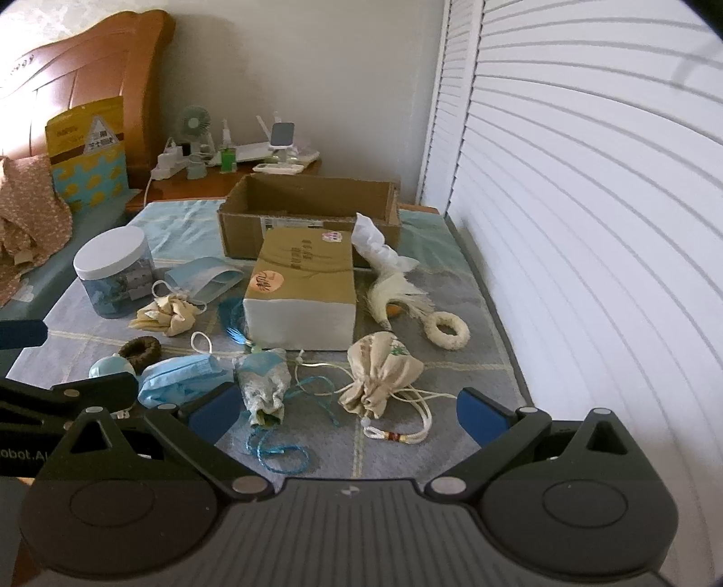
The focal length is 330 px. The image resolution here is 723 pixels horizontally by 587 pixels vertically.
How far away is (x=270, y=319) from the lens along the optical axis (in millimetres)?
282

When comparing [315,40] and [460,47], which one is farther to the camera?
[315,40]

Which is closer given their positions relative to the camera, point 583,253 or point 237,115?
point 583,253

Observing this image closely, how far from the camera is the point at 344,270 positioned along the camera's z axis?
0.31 meters

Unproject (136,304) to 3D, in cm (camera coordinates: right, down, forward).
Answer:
(-25.3, -0.7, 34.2)

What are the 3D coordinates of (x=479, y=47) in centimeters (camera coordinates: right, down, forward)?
(21.7, -44.1, 40.6)

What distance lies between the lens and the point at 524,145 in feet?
1.03

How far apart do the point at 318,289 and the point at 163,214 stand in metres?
0.42

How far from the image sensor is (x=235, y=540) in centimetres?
4.2

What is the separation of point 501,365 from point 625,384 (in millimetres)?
147

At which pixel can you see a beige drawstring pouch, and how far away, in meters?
(380, 377), 0.255 meters

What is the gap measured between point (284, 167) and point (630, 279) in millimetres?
822

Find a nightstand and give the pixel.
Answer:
(235, 179)

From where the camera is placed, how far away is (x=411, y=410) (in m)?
0.27

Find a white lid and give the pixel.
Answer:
(111, 249)

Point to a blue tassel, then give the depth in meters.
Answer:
[231, 319], 0.331 meters

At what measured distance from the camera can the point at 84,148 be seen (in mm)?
625

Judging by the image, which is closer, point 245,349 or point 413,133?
point 245,349

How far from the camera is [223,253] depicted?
430mm

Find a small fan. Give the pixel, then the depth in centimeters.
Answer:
[195,124], 74.8 centimeters

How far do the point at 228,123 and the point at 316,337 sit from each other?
0.97m

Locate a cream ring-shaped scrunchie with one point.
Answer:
(448, 332)

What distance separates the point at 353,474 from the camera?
0.724ft
